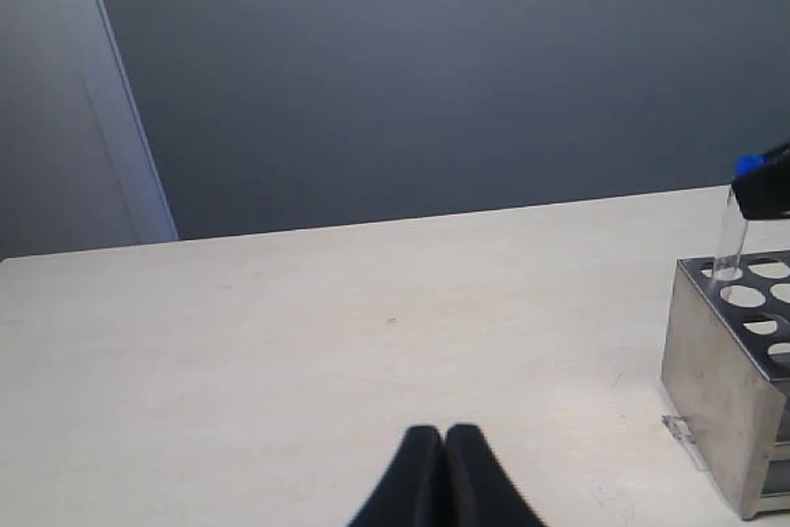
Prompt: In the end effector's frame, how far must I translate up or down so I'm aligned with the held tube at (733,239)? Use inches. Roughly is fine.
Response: down 1 inch

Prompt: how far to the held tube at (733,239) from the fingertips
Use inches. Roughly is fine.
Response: 11 inches

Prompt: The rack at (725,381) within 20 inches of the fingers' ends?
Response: yes

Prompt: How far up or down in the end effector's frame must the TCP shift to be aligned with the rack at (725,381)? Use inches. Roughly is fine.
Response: down 4 inches

